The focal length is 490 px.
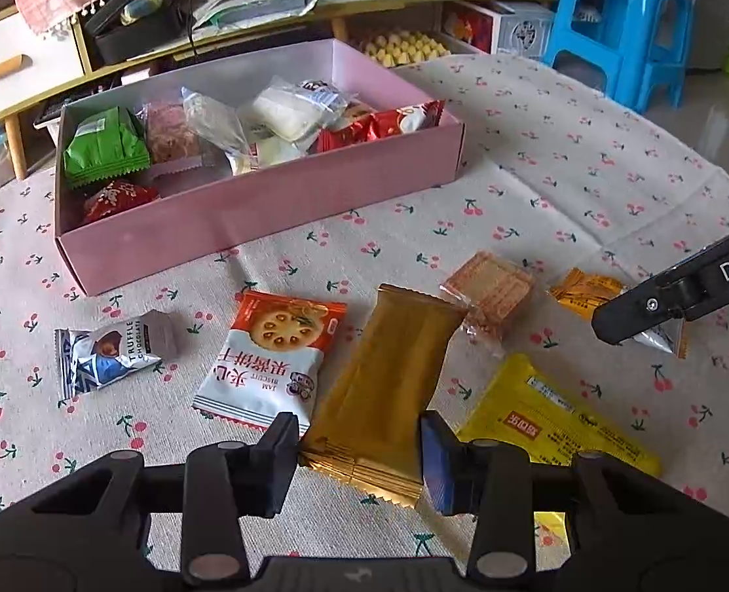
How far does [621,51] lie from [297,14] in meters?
0.84

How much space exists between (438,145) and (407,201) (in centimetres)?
4.0

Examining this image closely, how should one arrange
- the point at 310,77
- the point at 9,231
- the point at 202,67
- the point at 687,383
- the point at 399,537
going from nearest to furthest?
the point at 399,537
the point at 687,383
the point at 9,231
the point at 202,67
the point at 310,77

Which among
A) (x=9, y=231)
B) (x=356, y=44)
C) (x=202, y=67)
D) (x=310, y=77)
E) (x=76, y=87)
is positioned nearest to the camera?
(x=9, y=231)

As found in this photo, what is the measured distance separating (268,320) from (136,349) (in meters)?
0.06

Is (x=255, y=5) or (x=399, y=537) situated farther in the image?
(x=255, y=5)

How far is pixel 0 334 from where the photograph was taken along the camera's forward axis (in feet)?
0.73

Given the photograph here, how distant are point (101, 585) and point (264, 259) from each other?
22.2 cm

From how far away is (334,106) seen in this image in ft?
0.98

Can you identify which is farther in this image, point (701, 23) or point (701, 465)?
point (701, 23)

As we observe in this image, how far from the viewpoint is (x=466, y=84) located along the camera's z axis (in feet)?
1.43

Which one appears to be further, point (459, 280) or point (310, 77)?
point (310, 77)

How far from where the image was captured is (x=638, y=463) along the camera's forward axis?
16.5 cm

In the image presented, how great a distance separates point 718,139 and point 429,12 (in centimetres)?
100.1

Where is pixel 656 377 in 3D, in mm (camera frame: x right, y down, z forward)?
(147, 40, 212)

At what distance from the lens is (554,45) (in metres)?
1.22

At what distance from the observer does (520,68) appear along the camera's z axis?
45.6 cm

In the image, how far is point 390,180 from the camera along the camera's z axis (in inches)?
11.53

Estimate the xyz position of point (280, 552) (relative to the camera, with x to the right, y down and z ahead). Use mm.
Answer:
(-30, 93, 158)

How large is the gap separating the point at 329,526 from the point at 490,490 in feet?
0.34

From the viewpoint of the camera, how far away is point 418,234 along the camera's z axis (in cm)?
28.1

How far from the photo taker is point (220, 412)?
0.19m

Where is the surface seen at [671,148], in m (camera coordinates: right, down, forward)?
(0.269, -0.130, 0.352)
